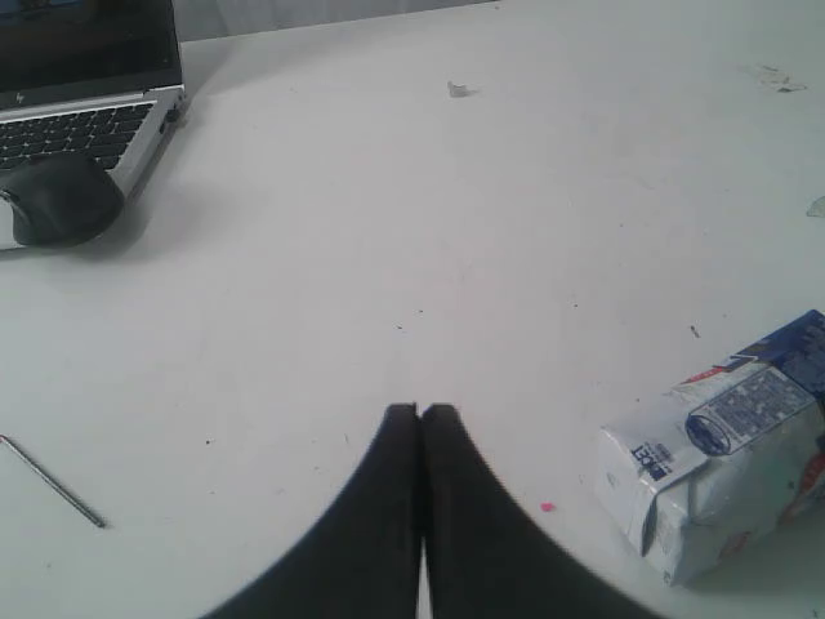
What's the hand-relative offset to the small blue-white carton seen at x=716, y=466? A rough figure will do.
3 inches to the right, 2 inches down, 2 inches forward.
